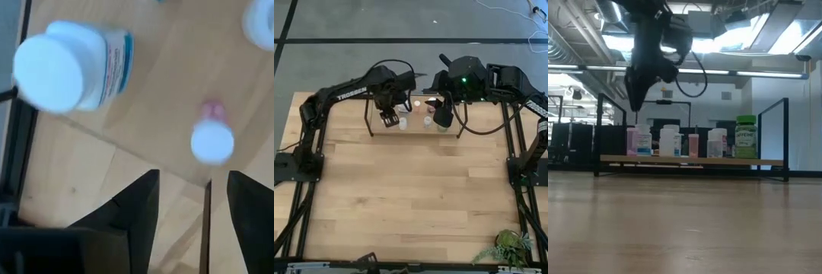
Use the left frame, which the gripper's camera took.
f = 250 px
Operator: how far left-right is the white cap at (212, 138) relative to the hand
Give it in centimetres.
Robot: 1.4 cm to the right
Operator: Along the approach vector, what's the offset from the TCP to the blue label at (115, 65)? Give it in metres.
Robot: 0.075 m
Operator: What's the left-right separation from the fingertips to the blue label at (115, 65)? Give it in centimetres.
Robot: 4.9 cm to the left
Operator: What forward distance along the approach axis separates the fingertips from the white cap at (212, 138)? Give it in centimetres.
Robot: 4.3 cm
